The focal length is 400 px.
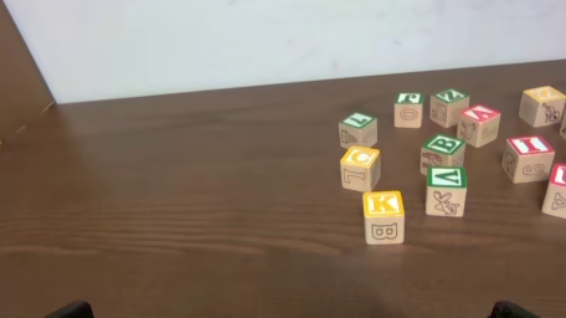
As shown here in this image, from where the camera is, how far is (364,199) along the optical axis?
32.2 cm

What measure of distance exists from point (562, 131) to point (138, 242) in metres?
0.42

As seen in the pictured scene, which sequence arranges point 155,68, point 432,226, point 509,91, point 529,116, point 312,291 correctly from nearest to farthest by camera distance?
point 312,291 → point 432,226 → point 529,116 → point 509,91 → point 155,68

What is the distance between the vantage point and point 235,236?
0.35 metres

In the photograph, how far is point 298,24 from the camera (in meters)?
0.58

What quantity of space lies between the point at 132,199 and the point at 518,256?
36.3cm

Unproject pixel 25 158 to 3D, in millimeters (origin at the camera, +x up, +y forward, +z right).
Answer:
(0, 557, -356)

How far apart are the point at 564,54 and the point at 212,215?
1.692 ft

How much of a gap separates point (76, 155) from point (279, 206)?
1.039ft

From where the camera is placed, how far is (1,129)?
1.999ft

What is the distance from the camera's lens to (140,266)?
34.1 centimetres

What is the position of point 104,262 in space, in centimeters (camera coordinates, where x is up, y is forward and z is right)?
(-9.2, 35.3, -15.8)

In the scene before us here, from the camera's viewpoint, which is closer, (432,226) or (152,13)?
(432,226)

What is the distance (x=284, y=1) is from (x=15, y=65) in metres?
0.43

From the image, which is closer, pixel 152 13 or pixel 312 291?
pixel 312 291

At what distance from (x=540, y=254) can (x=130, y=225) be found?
0.35m

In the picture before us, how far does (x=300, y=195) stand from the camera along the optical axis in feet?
1.28

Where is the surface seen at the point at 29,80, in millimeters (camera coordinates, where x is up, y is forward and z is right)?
(128, 664, -413)

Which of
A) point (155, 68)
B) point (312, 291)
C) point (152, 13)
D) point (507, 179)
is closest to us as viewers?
point (312, 291)

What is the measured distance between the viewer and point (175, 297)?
0.31m

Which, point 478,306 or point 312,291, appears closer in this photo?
point 478,306

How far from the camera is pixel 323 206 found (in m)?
0.37

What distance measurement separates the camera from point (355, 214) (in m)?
0.35
